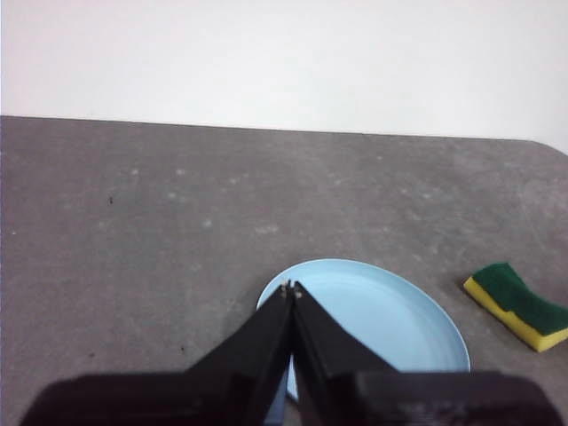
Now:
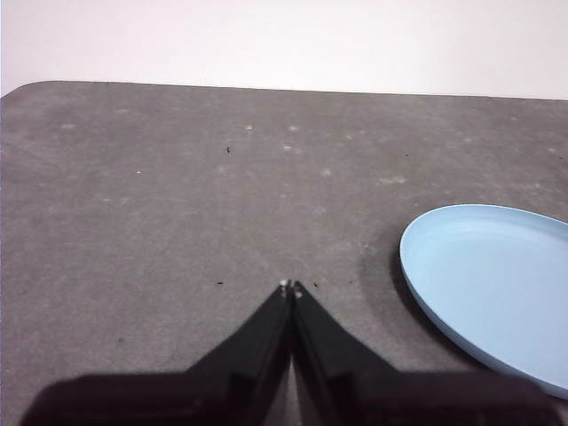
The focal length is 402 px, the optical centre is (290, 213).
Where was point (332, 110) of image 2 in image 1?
[220, 149]
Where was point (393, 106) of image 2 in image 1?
[278, 145]
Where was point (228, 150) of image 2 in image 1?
[111, 201]
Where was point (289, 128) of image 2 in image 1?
[176, 171]
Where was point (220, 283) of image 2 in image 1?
[92, 356]
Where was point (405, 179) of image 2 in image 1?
[277, 228]
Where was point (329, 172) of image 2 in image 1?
[210, 223]
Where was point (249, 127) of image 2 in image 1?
[135, 171]
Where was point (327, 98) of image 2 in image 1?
[217, 135]
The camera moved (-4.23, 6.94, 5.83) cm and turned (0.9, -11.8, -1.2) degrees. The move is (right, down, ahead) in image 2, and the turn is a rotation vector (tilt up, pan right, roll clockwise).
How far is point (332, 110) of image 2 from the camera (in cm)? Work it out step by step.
In image 1: (220, 149)
Lens distortion: small
Corrected for the turn = (220, 149) rotated by (-0.9, 11.8, 1.2) degrees = (305, 156)
Disparity in y = 156 - 110 = 46 px
Pixels from centre = 156 - 213 = -57 px
Depth = (focal length * move down - pixels from centre * move ahead) / disparity = (402 * 6.94 - (-57) * 5.83) / 46 = (2789.88 - (-332.31)) / 46 = 3122.19 / 46 = 67.9 cm
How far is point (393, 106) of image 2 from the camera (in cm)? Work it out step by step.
In image 1: (278, 145)
Lens distortion: small
Corrected for the turn = (278, 145) rotated by (-0.9, 11.8, 1.2) degrees = (363, 151)
Disparity in y = 151 - 106 = 45 px
Pixels from centre = 151 - 213 = -62 px
Depth = (focal length * move down - pixels from centre * move ahead) / disparity = (402 * 6.94 - (-62) * 5.83) / 45 = (2789.88 - (-361.46)) / 45 = 3151.34 / 45 = 70.0 cm
